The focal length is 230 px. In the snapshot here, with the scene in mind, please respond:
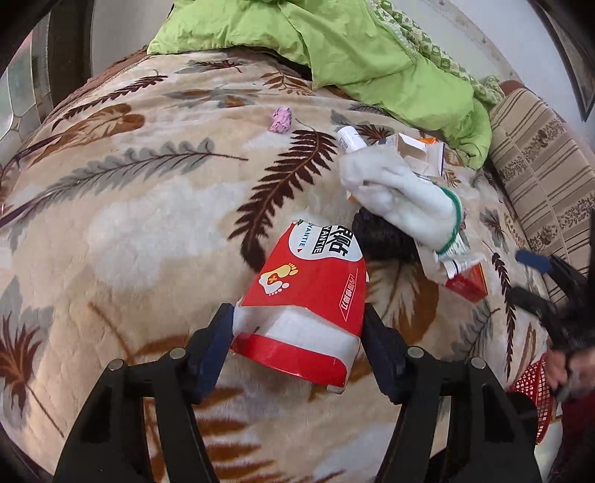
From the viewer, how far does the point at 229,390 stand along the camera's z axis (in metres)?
0.104

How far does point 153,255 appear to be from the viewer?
131 mm

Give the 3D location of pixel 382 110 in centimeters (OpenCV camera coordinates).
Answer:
(22.5, -36.3, 49.5)

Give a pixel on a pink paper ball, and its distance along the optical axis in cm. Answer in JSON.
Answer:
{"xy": [282, 119], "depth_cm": 24.5}

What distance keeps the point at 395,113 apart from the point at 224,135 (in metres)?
0.498

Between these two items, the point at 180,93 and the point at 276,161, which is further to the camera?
the point at 180,93

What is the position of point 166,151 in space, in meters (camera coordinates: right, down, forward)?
(-0.130, -0.096, 0.186)

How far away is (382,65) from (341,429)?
2.167 ft

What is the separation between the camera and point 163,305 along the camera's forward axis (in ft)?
0.383

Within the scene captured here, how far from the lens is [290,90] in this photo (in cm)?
36.1

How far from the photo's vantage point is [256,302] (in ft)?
0.327

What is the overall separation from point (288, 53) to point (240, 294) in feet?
1.613

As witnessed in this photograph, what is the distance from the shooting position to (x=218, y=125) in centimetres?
23.1

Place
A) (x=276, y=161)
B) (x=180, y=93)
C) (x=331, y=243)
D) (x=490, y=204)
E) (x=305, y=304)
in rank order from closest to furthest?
1. (x=305, y=304)
2. (x=331, y=243)
3. (x=276, y=161)
4. (x=180, y=93)
5. (x=490, y=204)

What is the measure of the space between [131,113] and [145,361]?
11.85 inches

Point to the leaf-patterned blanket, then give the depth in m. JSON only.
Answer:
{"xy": [130, 208], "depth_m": 0.142}

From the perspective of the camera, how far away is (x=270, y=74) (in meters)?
0.375

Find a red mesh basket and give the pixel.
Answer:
(532,394)

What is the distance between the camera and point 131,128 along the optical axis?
0.191 meters

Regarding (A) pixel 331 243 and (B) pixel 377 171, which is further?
(B) pixel 377 171
